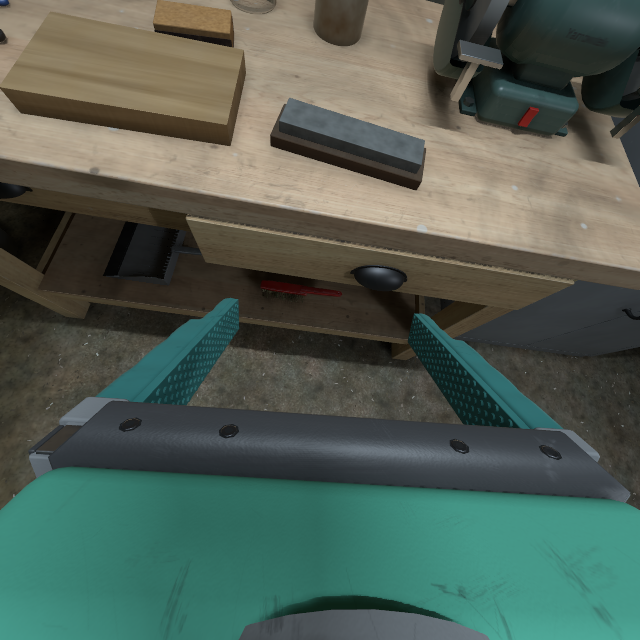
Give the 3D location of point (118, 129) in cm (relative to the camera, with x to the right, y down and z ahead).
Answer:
(-26.6, -25.2, 36.6)

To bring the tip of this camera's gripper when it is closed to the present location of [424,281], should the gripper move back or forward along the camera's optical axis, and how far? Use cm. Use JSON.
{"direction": "forward", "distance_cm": 28.8}

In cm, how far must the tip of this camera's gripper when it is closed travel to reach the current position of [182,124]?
34.5

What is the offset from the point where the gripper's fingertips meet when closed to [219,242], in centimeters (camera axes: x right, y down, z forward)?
(-16.5, -12.5, 23.5)

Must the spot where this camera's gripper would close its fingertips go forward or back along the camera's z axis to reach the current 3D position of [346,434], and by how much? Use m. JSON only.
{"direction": "back", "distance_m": 0.137}

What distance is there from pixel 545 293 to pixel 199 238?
603 mm

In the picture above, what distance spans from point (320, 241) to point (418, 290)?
22.8 cm

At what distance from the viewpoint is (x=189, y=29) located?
412 mm

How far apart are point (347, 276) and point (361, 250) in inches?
3.31

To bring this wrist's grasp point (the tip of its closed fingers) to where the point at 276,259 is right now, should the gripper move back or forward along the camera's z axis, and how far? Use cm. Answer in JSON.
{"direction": "forward", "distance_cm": 26.6}

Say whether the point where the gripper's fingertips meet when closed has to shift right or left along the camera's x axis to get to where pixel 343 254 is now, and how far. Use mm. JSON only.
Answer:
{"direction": "right", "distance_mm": 33}

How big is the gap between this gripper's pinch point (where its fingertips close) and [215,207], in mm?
269

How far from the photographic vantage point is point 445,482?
0.200 feet

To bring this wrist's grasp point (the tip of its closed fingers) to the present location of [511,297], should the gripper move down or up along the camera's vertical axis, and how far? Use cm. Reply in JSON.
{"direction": "up", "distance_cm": 4.3}

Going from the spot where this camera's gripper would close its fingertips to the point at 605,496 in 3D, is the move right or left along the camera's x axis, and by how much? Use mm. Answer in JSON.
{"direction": "right", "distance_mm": 60}

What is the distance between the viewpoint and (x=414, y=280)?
0.50m

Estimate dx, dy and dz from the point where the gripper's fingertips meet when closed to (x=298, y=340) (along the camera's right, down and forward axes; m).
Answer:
(-0.098, 0.089, 1.005)

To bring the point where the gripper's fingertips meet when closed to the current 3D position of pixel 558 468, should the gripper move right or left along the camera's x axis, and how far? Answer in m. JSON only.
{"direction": "right", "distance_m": 0.054}

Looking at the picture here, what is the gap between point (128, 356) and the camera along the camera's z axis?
1.09 meters

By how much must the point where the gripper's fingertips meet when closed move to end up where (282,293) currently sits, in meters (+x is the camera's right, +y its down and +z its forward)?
(-0.136, -0.094, 0.765)
